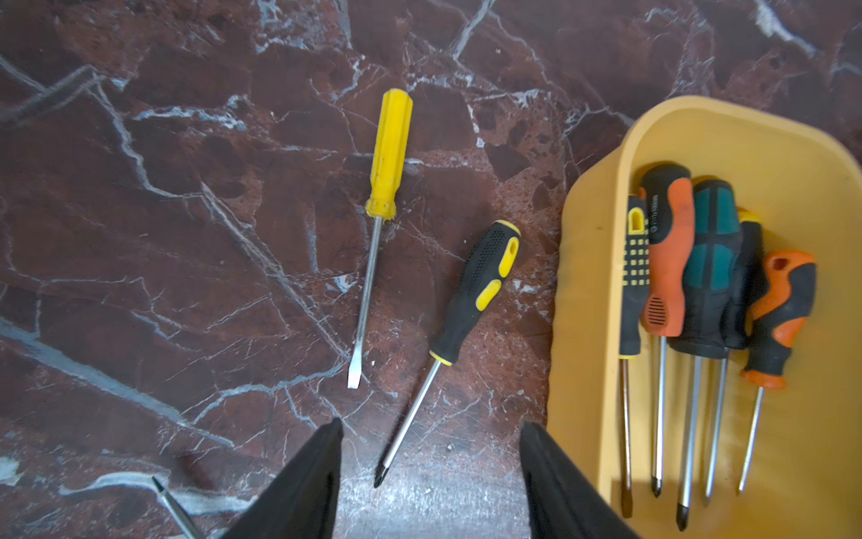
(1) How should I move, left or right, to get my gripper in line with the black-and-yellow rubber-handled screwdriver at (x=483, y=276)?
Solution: right
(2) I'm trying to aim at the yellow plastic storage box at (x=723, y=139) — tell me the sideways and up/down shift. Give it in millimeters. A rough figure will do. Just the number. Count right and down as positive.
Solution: [168, -72]
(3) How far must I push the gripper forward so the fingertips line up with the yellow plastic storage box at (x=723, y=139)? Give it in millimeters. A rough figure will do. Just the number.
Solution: 121
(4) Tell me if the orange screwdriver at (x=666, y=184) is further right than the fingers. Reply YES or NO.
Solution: YES
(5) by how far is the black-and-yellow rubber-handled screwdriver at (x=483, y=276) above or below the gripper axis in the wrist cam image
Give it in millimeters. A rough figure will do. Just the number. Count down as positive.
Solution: -9
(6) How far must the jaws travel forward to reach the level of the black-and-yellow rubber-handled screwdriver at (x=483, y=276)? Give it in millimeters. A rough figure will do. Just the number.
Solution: 85
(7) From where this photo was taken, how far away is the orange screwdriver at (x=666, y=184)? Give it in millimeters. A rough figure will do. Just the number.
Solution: 186
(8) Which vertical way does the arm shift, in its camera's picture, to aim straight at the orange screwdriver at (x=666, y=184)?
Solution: up
